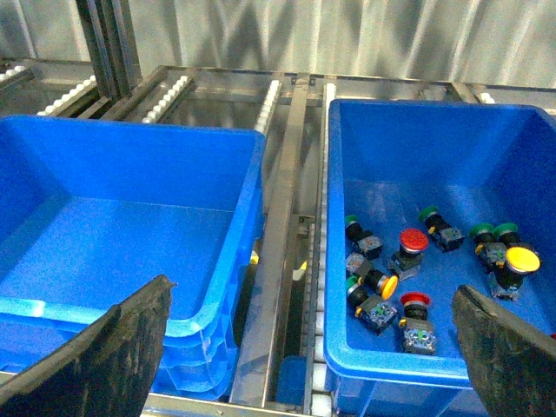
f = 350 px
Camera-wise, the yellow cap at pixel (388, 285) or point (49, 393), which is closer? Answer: Pretty sure it's point (49, 393).
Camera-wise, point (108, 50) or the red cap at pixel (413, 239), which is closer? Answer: Pretty sure it's the red cap at pixel (413, 239).
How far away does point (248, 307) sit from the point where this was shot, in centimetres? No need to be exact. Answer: Estimated at 46 centimetres.
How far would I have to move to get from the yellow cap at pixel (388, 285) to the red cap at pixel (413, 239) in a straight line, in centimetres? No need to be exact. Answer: About 8 centimetres, straight-line.
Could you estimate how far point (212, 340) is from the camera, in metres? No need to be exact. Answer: Depth: 0.33 metres.
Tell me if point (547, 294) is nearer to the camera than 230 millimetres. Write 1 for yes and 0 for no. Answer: 0
